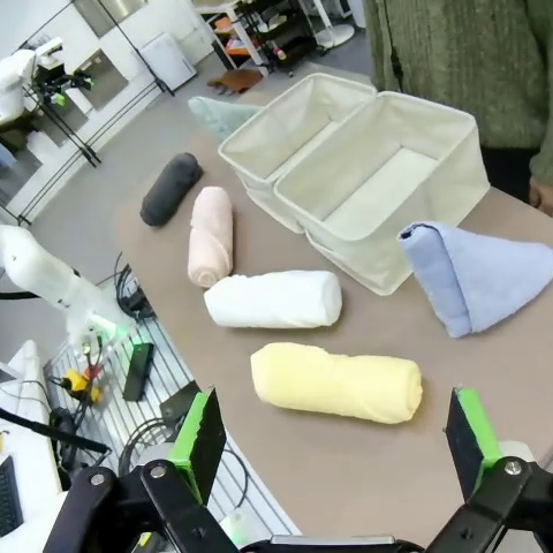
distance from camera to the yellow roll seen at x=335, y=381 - 517 mm
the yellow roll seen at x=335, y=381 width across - 79 mm
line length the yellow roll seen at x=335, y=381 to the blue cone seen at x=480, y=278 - 221 mm
